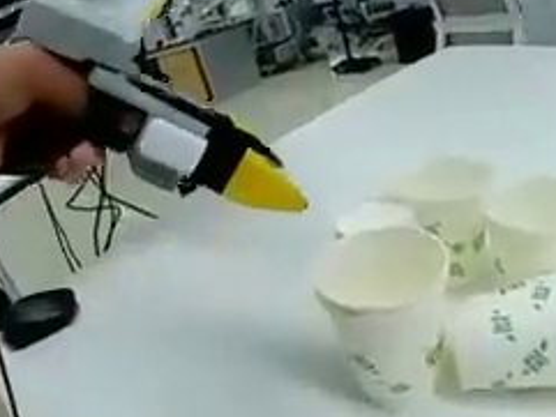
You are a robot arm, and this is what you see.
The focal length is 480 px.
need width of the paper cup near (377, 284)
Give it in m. 0.057 m
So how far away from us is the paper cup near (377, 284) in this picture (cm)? Estimated at 25.7 cm.
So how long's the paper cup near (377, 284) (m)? Roughly 0.100 m at its longest.
